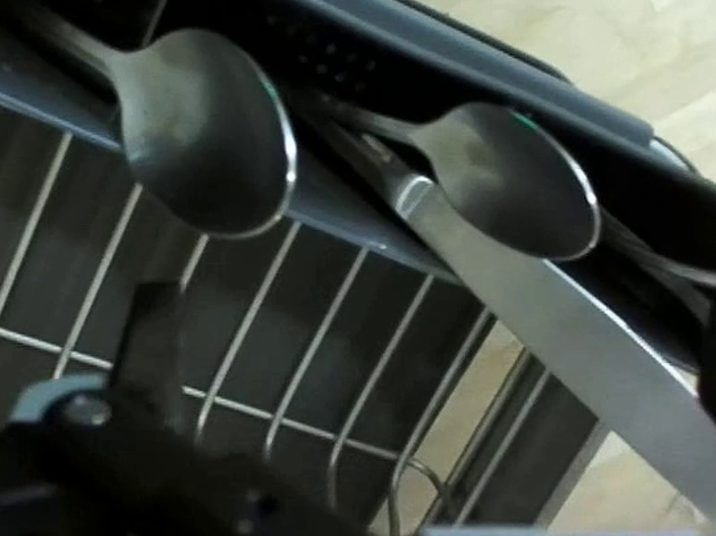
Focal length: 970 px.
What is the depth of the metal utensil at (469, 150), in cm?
23.8
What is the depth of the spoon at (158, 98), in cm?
23.1
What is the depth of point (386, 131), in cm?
26.1
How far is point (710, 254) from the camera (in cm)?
28.2
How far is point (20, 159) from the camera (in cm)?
34.5
